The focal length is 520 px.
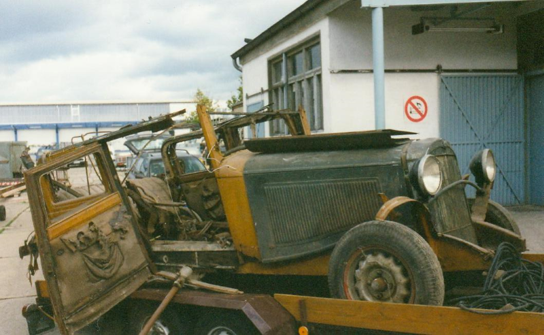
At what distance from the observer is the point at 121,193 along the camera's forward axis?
4.45m

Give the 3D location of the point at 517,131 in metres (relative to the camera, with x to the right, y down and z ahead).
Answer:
(4.81, -0.71, 10.20)

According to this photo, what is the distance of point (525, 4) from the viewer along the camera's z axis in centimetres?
953

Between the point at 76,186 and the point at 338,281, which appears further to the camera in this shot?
the point at 76,186

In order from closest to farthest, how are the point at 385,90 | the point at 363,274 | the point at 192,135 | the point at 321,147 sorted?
the point at 363,274 < the point at 321,147 < the point at 192,135 < the point at 385,90

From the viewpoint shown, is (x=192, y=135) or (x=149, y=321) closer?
(x=149, y=321)

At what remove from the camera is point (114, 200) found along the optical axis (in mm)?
4332

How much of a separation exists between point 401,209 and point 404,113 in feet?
19.8

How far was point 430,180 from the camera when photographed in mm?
3537

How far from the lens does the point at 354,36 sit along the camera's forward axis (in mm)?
9266

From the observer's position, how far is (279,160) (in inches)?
160

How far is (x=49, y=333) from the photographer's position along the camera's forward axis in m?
5.42

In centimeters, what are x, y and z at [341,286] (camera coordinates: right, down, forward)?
(46, 78, 341)

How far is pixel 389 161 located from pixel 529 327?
1.42m

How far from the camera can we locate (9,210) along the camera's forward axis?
51.2 feet

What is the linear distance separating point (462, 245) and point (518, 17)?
7.91 m

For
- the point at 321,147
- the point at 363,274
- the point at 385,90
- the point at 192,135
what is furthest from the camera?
the point at 385,90

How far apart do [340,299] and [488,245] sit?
1.61 metres

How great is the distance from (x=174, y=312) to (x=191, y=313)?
13 cm

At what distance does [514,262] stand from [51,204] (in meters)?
3.59

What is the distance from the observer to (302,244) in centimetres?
396

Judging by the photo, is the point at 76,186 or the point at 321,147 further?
the point at 76,186

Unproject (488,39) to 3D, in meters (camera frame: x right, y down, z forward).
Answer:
(4.11, -2.43, 9.86)
